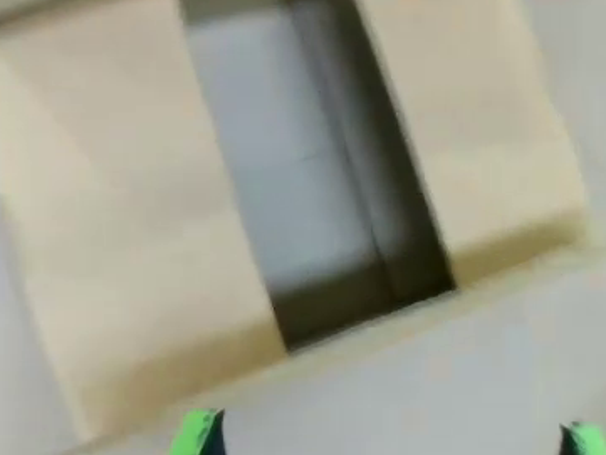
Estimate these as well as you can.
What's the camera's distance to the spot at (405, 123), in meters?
I'd estimate 0.367 m.
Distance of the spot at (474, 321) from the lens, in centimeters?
Around 47.7 cm.
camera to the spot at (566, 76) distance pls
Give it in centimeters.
It's 52.0 cm away.
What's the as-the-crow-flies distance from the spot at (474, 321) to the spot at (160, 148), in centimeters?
~28.8 cm
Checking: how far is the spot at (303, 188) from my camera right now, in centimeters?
Close to 45.4 cm.
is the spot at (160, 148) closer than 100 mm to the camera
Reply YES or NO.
NO
